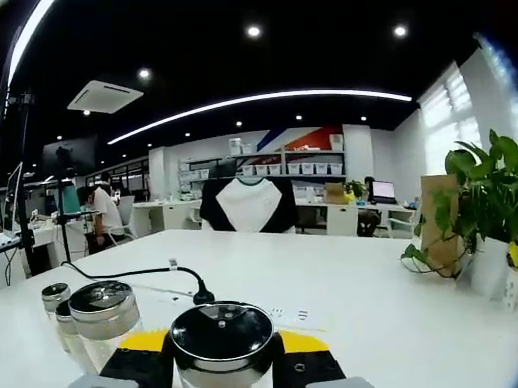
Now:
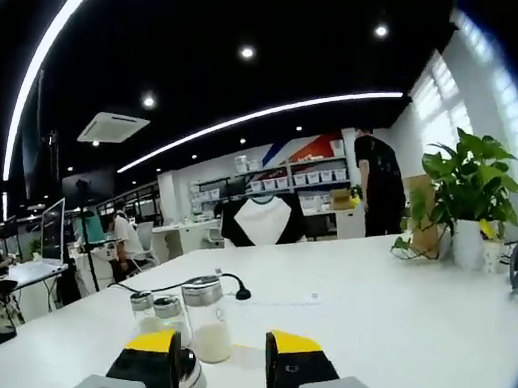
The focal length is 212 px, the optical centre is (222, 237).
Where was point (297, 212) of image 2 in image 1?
[288, 199]
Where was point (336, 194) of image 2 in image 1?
[330, 187]
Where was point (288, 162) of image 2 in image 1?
[283, 150]
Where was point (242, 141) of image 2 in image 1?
[238, 124]
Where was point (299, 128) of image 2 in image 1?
[299, 117]
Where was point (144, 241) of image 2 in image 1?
[123, 215]
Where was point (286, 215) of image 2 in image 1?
[275, 200]
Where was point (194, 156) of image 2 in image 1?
[187, 134]
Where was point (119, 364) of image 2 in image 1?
on the gripper
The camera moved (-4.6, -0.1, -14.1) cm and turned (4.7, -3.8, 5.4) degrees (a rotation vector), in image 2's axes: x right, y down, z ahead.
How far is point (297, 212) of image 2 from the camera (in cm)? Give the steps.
Match in image 1: (288, 199)
Lens distortion: small
Corrected for the turn = (288, 199) rotated by (-4.7, 3.8, -5.4) degrees = (300, 209)
Shift in x = 300 - 297 = 3 px, too small to triangulate
Depth by eye ≈ 110.3 cm
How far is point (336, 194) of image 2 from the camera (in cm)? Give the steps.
Match in image 1: (330, 187)
Lens distortion: too large to triangulate
Depth by eye ≈ 246.0 cm
